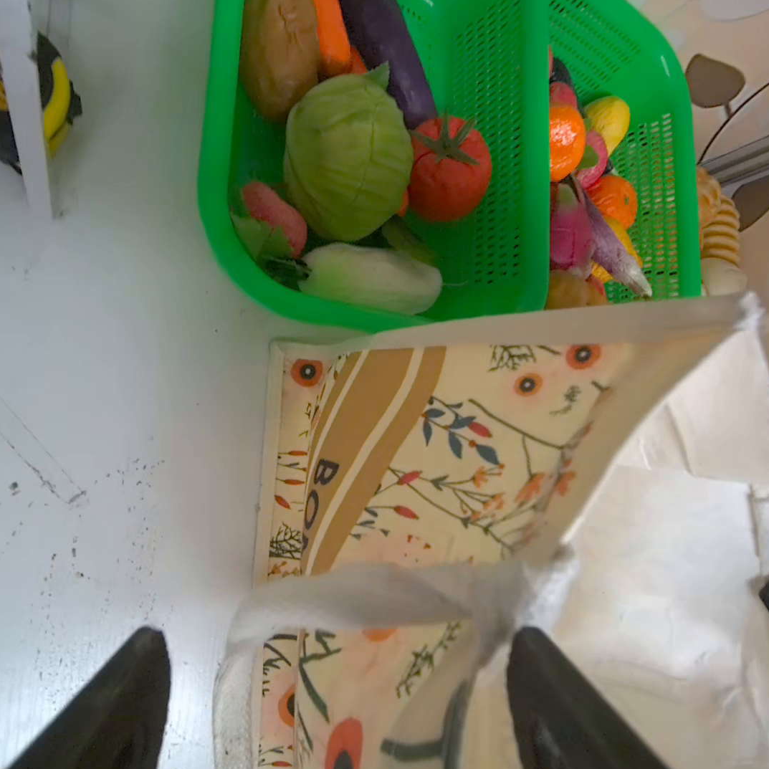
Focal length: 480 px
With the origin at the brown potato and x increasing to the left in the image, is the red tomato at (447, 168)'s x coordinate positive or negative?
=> negative
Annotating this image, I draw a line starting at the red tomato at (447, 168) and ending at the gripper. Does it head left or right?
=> left
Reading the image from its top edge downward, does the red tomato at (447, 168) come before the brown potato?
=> no
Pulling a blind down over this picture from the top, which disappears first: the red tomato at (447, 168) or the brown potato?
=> the brown potato
